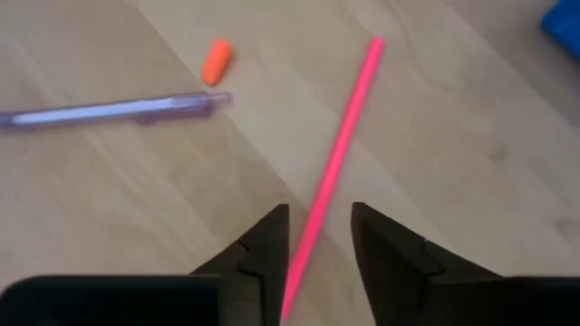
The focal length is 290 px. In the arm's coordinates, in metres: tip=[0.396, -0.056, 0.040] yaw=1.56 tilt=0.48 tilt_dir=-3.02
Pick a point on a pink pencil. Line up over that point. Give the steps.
Pink pencil: at (324, 193)
Going straight down, the gripper lands at: (317, 209)
Gap right in the picture ≈ 0.004 m
Gap up in the picture ≈ 0.009 m
Picture right, in the arm's axes = (cos(yaw), sin(yaw)) = (cos(1.56), sin(1.56)) = (0.011, 1.000)
Picture up, in the arm's axes = (-sin(yaw), cos(yaw)) = (-1.000, 0.011)
Move = gap right * picture right + gap up * picture up = 0.004 * (0.011, 1.000) + 0.009 * (-1.000, 0.011) = (-0.009, 0.004) m
New position = tip + move = (0.396, -0.056) + (-0.009, 0.004) = (0.387, -0.052) m
Distance to move = sqrt((-0.009)^2 + 0.004^2) = 0.010 m
Lined up before moving (within 0.02 m)? 0.010 < 0.02, so yes
